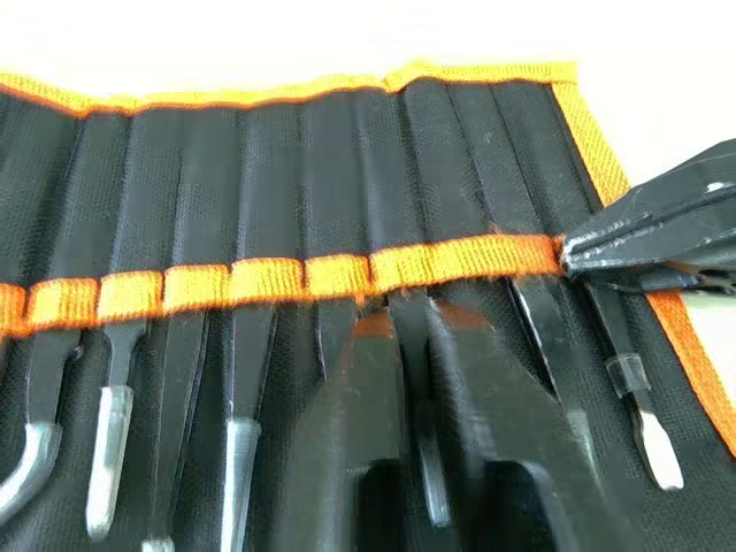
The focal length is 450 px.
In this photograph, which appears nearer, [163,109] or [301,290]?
[301,290]

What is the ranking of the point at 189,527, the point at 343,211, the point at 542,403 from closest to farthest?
1. the point at 542,403
2. the point at 189,527
3. the point at 343,211

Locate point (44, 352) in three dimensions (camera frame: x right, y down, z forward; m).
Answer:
(-0.067, 0.016, 0.093)

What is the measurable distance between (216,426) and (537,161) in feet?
0.331

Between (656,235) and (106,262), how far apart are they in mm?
118

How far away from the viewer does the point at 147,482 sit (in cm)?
8.5

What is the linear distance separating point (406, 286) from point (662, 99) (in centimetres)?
10.5

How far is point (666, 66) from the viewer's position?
14.4 cm

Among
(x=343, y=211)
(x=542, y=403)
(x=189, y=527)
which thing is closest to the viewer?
(x=542, y=403)

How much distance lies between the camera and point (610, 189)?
12.1 cm

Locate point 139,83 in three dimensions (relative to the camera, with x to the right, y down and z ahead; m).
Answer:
(-0.065, -0.054, 0.127)

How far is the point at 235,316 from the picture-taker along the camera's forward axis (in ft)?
0.320

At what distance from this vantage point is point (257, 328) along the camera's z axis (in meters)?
0.097

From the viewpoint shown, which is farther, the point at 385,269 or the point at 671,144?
the point at 671,144

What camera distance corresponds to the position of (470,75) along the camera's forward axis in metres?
0.139

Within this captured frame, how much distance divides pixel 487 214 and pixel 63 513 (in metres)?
0.106

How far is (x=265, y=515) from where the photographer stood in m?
0.083

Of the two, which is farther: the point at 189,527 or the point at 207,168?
the point at 207,168

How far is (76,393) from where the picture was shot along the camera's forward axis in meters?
0.091

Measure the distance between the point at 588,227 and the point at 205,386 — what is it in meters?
0.089

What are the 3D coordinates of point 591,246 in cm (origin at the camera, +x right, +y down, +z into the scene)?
(4.8, -0.6, 9.8)

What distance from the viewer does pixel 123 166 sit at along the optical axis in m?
0.114

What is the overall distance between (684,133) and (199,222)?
0.137 metres
